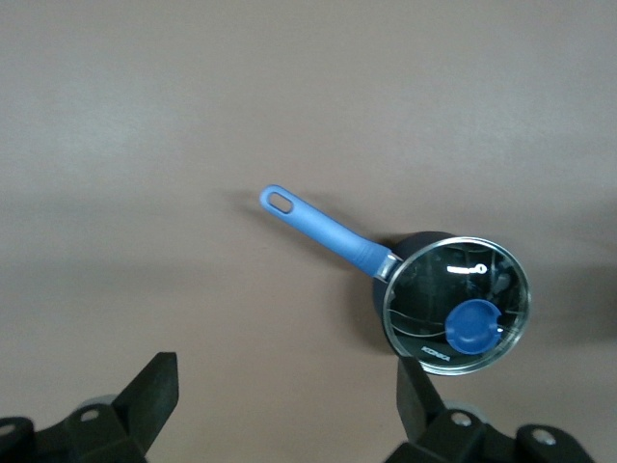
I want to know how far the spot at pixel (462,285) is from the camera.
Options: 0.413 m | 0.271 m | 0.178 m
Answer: 0.413 m
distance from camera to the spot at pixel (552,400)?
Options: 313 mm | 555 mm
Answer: 555 mm
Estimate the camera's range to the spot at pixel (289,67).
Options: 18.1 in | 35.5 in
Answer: 18.1 in
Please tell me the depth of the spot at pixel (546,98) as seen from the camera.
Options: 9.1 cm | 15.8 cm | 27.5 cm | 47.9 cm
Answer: 47.9 cm
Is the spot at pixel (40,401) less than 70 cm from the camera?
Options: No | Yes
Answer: Yes
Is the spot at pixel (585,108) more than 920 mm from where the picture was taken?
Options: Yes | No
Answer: No
